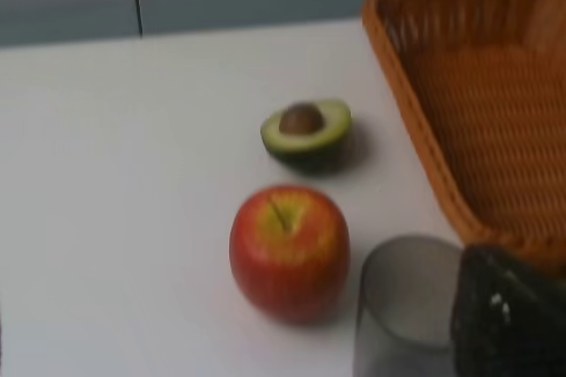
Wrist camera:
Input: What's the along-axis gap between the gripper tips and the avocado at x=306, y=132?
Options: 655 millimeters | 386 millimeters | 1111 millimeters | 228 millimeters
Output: 386 millimeters
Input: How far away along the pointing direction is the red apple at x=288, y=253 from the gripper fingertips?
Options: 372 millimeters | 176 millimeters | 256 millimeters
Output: 256 millimeters
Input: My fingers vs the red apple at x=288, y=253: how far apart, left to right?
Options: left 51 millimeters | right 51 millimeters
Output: right 51 millimeters
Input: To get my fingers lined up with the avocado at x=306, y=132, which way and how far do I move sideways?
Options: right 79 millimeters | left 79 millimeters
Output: right 79 millimeters
